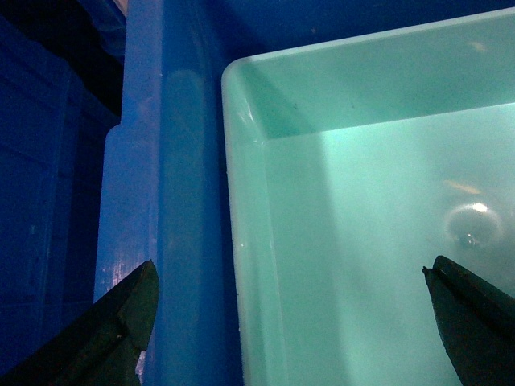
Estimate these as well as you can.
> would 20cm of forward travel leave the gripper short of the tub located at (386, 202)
No
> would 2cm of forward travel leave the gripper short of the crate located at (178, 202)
Yes
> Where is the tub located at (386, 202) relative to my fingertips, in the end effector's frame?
Right 0.079m; down 0.052m; forward 0.130m
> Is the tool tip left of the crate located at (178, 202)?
No
